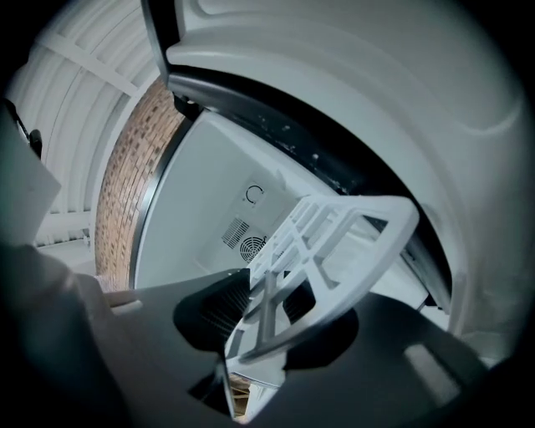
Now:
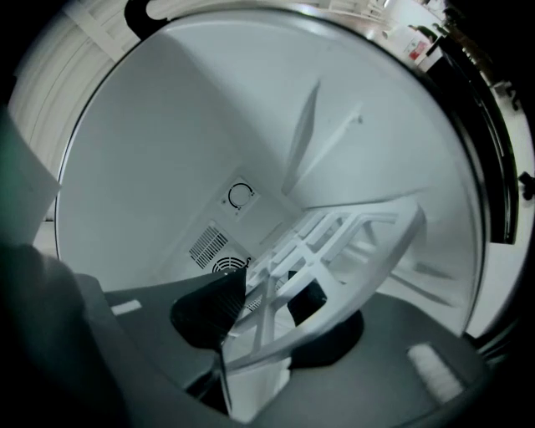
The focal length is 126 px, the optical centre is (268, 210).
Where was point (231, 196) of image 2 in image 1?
[248, 195]
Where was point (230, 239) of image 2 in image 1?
[250, 225]
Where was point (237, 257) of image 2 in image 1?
[257, 236]
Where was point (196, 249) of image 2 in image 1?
[227, 235]
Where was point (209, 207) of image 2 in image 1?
[233, 204]
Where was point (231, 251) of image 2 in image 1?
[253, 232]
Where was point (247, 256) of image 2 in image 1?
[263, 235]
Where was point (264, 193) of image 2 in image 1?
[270, 190]
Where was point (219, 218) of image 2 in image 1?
[241, 211]
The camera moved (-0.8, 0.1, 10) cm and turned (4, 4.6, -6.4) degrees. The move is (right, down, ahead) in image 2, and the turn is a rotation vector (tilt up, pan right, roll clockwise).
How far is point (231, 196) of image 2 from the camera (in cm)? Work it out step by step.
Match in image 1: (248, 195)
Lens distortion: small
Corrected for the turn = (248, 195) rotated by (-4, -4.6, 6.4) degrees = (239, 201)
Shift in x = 239 − 231 = 8 px, too small to triangulate
Depth by eye ≈ 22.1 cm
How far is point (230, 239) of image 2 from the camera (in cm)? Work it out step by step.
Match in image 1: (250, 225)
Lens distortion: small
Corrected for the turn = (250, 225) rotated by (-4, -4.6, 6.4) degrees = (237, 232)
Shift in x = 237 − 230 = 7 px, too small to triangulate
Depth by eye ≈ 22.3 cm
